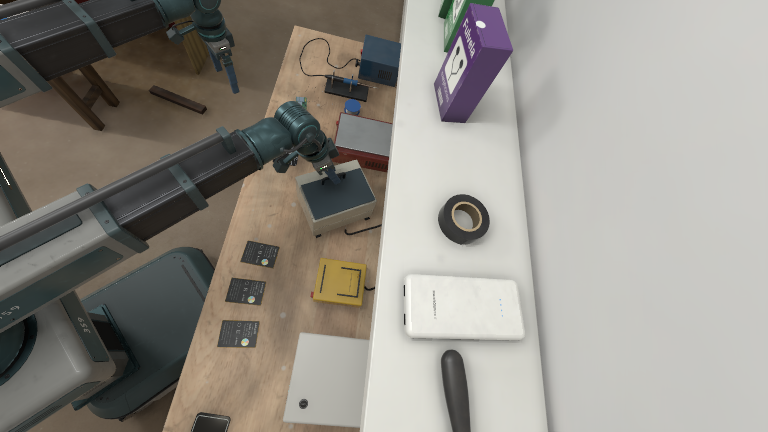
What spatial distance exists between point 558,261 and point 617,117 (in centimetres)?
16.4

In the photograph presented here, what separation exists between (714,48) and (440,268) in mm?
302

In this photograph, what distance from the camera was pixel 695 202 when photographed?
0.237 m

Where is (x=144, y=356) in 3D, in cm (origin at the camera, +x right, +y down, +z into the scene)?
(-87.0, 51.0, 114.4)

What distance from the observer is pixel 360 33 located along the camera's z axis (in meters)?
2.418

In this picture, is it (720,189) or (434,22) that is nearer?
(720,189)

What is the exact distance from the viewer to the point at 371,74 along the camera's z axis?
3.699 feet

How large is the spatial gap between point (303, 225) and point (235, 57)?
177.0 cm

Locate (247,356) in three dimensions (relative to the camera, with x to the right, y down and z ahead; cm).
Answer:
(-32.3, 33.2, 74.4)

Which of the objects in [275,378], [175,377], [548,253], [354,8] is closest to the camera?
[548,253]

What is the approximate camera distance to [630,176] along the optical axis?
295 millimetres

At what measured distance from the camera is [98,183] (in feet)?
5.236

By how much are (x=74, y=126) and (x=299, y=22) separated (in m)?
1.545

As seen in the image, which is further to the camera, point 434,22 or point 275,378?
point 275,378

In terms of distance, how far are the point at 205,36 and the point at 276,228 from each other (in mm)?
490

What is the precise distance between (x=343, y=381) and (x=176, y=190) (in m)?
0.494

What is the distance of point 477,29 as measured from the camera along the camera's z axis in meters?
0.369

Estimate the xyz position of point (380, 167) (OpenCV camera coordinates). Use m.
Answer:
(-0.011, -0.153, 0.993)

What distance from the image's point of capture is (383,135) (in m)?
0.983

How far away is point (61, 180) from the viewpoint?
1.566 m

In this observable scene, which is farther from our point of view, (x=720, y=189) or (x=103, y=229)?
(x=103, y=229)

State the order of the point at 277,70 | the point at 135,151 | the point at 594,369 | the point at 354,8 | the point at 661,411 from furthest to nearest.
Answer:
the point at 354,8 > the point at 277,70 > the point at 135,151 > the point at 594,369 > the point at 661,411

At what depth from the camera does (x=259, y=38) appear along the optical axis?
7.187 ft
